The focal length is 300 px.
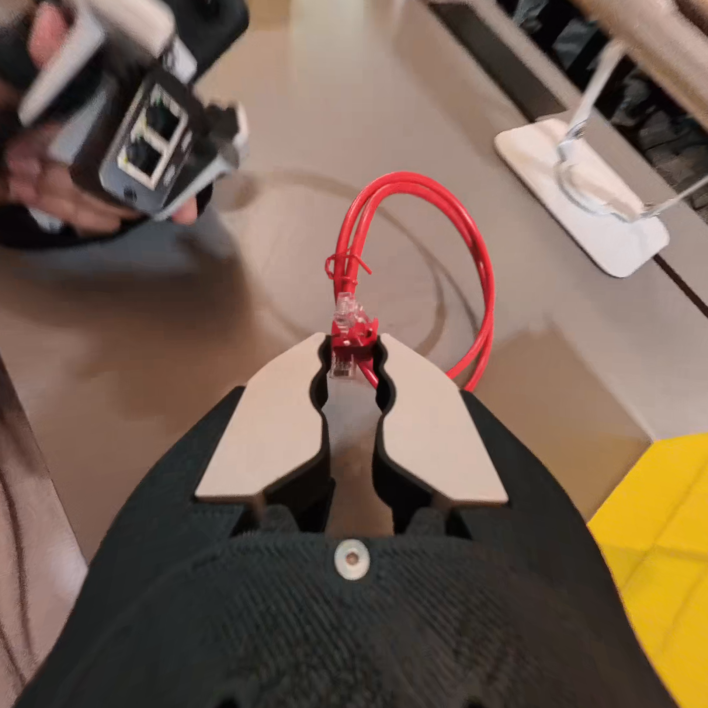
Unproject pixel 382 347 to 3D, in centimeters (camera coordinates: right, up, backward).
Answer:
(1.1, 0.2, -11.8)

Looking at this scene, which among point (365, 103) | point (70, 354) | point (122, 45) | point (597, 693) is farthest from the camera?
point (365, 103)

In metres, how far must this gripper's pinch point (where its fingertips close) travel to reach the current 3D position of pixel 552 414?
0.197

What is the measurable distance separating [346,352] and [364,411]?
80 mm

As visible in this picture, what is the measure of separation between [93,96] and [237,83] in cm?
22.0

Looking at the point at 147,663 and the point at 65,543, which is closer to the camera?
the point at 147,663

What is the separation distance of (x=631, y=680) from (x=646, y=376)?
34.6 centimetres

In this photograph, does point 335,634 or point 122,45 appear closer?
point 335,634

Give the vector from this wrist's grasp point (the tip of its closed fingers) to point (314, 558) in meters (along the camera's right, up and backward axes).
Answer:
(-0.006, -0.042, 0.095)

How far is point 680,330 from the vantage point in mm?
326

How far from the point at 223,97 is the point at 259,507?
35.1 cm

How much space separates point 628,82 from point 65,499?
282.0 cm

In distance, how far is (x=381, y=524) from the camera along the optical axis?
18.1cm

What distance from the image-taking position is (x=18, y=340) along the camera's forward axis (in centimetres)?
16.6

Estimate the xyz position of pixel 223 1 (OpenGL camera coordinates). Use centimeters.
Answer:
(-7.9, 21.5, -18.1)

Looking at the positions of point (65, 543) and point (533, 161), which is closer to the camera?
point (65, 543)

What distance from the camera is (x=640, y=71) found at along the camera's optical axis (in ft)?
5.380

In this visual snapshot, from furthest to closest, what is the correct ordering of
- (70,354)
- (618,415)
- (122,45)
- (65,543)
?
(618,415)
(65,543)
(70,354)
(122,45)

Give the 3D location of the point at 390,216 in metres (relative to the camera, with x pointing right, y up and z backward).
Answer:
(0.034, 0.127, -0.274)

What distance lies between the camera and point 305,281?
0.746 feet

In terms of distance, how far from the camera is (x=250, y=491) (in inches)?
2.55

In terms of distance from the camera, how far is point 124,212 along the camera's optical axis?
0.166 meters

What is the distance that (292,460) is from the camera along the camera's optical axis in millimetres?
71

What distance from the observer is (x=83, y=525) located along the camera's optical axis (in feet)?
0.480

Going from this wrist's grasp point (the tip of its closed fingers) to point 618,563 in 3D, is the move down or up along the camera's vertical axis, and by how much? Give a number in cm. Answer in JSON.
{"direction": "down", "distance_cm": 12.5}

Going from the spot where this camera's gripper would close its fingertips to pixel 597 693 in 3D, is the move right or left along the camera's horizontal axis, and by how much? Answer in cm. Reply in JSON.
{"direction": "right", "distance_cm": 3.2}

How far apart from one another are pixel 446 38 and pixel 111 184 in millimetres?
543
